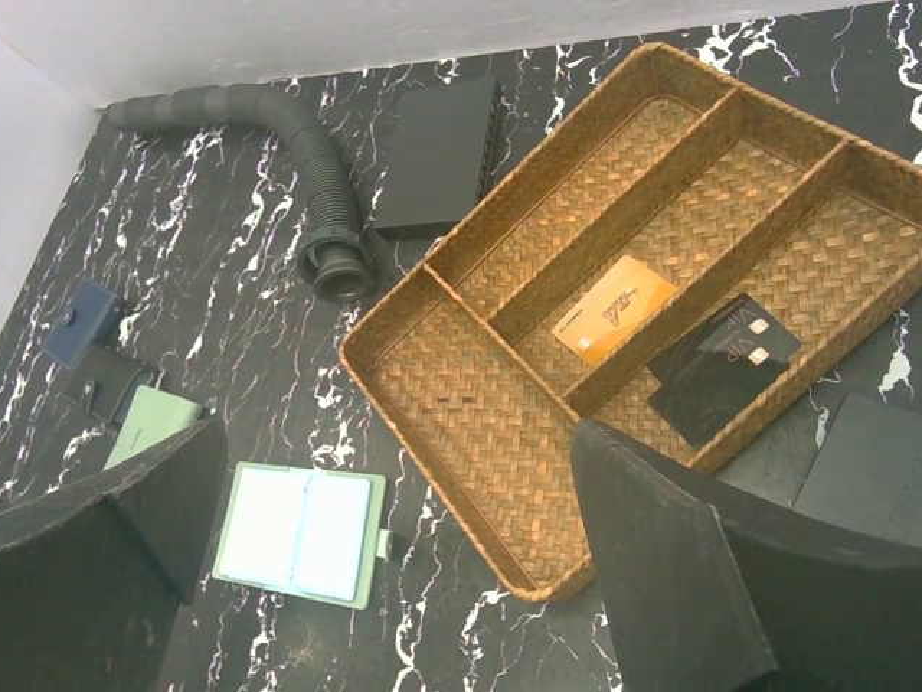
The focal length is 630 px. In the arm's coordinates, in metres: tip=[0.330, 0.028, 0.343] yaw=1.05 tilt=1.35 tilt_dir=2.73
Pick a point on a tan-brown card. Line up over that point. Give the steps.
Tan-brown card: at (611, 307)
Spot straight below the gripper: (612, 572)
Gap right in the image ≈ 0.028 m
Gap up in the image ≈ 0.190 m
Image right, in the arm's axes = (cos(yaw), sin(yaw)) = (cos(1.05), sin(1.05)) = (0.498, 0.867)
Image up, in the arm's axes = (-sin(yaw), cos(yaw)) = (-0.867, 0.498)
Move = gap right × image right + gap up × image up = 0.028 × (0.498, 0.867) + 0.190 × (-0.867, 0.498) = (-0.151, 0.119) m
New position = tip + move = (0.330, 0.028) + (-0.151, 0.119) = (0.179, 0.147) m
Distance to move = √((-0.151)² + 0.119²) = 0.192 m
Lined up already (within 0.02 m)? 0.192 ≥ 0.02, so no
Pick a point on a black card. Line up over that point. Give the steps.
Black card: at (728, 361)
Spot straight below the gripper: (612, 572)
Gap right in the image ≈ 0.099 m
Gap up in the image ≈ 0.132 m
Image right, in the arm's axes = (cos(yaw), sin(yaw)) = (cos(1.05), sin(1.05)) = (0.498, 0.867)
Image up, in the arm's axes = (-sin(yaw), cos(yaw)) = (-0.867, 0.498)
Move = gap right × image right + gap up × image up = 0.099 × (0.498, 0.867) + 0.132 × (-0.867, 0.498) = (-0.065, 0.152) m
New position = tip + move = (0.330, 0.028) + (-0.065, 0.152) = (0.265, 0.180) m
Distance to move = √((-0.065)² + 0.152²) = 0.165 m
Lined up already (within 0.02 m)? 0.165 ≥ 0.02, so no
